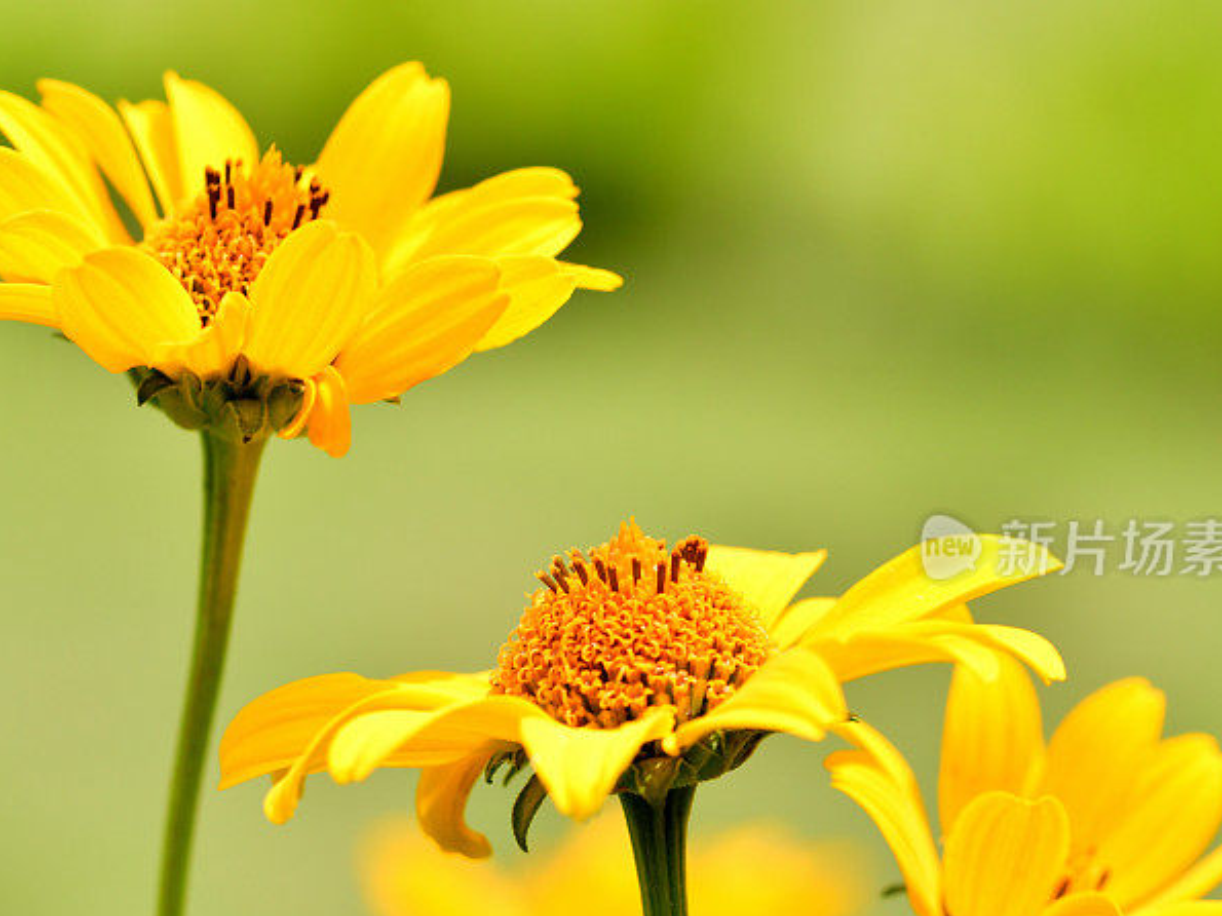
Longest dimension, the flower disc florets located at (631, 635) vs the yellow daisy flower located at (633, 676): which is greater?
The yellow daisy flower.
Distance, the yellow petal located at (929, 592) to the flower disc florets located at (631, 635)?
2.3 centimeters.
